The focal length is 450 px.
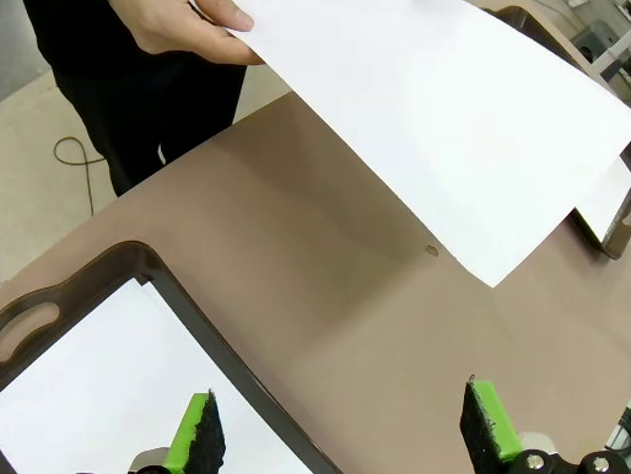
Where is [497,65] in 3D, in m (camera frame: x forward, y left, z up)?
(0.284, -0.130, 0.124)

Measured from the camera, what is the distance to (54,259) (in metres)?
0.37

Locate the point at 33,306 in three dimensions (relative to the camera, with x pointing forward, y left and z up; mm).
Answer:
(325, 243, -57)

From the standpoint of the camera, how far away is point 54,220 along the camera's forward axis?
1.23m

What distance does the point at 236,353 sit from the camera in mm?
359

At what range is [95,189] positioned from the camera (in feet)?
4.27

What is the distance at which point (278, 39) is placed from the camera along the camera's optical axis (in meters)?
0.27

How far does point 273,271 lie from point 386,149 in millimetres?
216

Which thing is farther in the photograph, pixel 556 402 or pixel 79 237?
pixel 556 402

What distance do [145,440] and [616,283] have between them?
0.62 metres

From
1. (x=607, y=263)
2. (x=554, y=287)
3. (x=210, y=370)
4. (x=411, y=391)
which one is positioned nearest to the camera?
(x=210, y=370)

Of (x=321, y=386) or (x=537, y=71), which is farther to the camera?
(x=321, y=386)

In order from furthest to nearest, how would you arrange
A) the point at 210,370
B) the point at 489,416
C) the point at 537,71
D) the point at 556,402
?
the point at 556,402, the point at 210,370, the point at 537,71, the point at 489,416

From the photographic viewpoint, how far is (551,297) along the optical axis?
0.49m

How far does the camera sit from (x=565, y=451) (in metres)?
0.43

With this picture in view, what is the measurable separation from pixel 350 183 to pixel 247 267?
5.71 inches

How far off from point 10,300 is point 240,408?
24.1cm

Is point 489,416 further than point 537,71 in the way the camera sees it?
No

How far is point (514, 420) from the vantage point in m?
0.43

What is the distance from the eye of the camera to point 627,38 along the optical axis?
1506 millimetres

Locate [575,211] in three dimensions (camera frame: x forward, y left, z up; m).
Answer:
(0.521, -0.345, 0.037)

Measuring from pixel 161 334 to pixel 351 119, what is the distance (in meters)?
0.25

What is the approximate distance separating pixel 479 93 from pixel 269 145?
0.25 m
